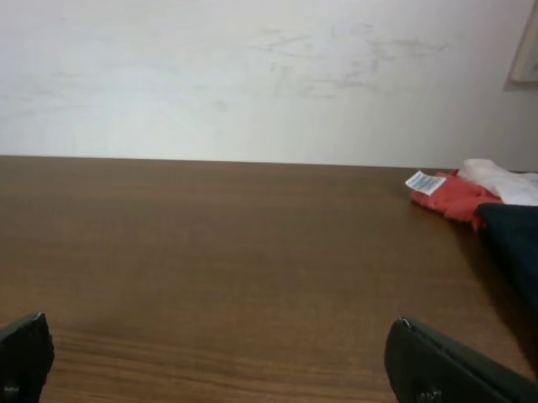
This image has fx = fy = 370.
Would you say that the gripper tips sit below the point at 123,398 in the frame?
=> no
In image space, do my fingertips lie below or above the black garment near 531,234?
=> below
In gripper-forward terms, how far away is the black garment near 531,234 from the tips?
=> 25.2 cm
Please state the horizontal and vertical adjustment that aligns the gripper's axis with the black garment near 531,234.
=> 31.9 cm to the right, 11.4 cm down
